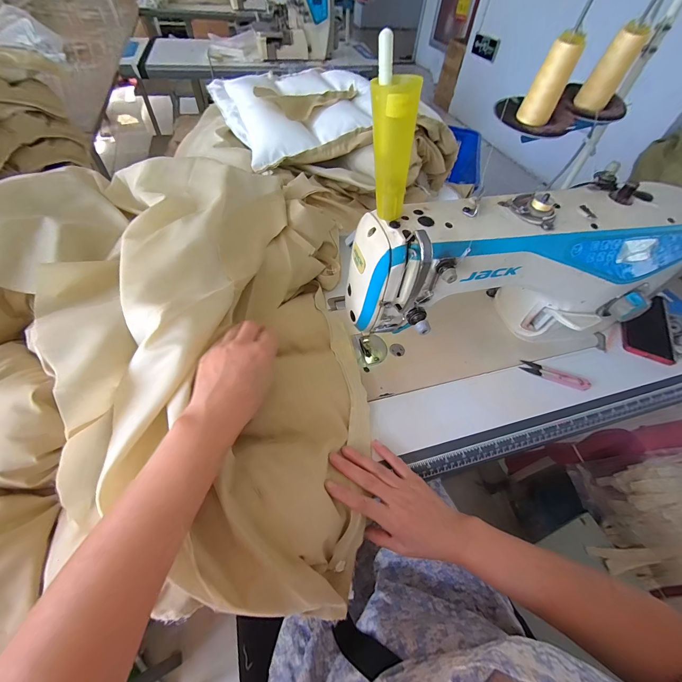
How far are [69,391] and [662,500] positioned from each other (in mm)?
890

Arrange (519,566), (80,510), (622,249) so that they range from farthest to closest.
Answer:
(622,249) > (519,566) > (80,510)

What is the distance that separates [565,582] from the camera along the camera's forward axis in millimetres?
300

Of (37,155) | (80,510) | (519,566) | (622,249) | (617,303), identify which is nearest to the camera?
(80,510)

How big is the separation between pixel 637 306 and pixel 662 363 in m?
0.176

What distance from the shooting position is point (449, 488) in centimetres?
109.3

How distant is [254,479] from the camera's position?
305mm

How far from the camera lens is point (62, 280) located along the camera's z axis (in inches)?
15.35

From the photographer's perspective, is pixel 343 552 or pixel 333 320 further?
pixel 333 320

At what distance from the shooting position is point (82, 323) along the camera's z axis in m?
0.305

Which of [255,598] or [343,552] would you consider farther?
[343,552]

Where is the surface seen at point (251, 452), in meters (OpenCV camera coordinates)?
(-0.097, 0.121, 0.332)

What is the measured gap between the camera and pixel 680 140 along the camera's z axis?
1.478 meters

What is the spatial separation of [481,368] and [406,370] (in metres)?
0.117

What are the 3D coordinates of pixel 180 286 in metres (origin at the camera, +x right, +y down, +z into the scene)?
(-0.180, -0.061, 0.344)

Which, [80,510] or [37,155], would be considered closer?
[80,510]

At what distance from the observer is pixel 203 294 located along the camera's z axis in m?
0.342

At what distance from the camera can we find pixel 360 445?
394 mm

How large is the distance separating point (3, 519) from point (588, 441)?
98.6cm

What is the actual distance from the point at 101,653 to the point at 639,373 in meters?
0.714

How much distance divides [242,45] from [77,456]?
1.792 m

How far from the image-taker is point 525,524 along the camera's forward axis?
0.903 m

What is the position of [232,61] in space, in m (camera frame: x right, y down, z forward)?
(-0.487, -1.258, 1.374)
